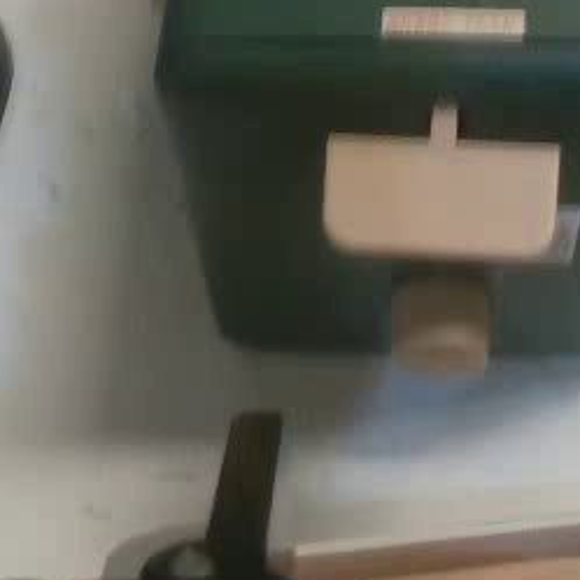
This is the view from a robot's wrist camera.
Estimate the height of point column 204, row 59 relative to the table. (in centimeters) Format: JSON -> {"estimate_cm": 15.2}
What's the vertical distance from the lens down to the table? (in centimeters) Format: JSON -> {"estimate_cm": 39.9}
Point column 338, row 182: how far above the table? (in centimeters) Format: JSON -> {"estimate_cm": 14.1}
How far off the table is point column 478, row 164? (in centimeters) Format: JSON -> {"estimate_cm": 14.1}
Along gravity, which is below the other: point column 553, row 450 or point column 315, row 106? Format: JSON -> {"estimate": "point column 553, row 450"}
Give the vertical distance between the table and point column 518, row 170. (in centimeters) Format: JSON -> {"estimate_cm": 14.1}
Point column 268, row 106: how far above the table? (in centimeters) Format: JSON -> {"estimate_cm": 14.1}
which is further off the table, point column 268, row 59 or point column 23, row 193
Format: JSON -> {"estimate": "point column 268, row 59"}
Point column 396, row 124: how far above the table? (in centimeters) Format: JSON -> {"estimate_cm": 13.7}
